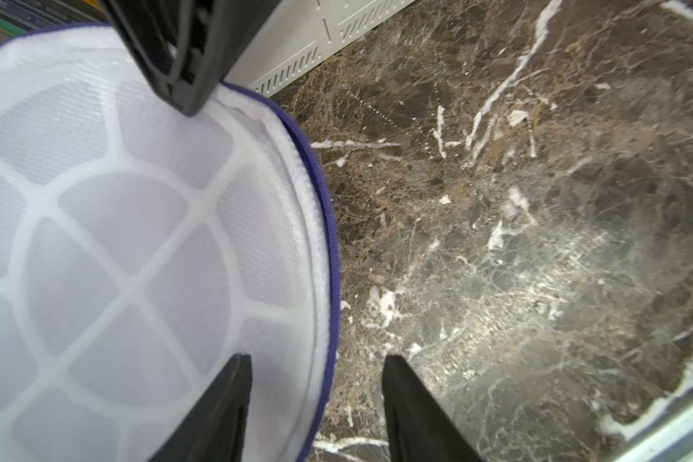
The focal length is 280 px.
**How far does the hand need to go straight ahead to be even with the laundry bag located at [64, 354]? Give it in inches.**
0.7 in

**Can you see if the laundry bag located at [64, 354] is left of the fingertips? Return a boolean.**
true

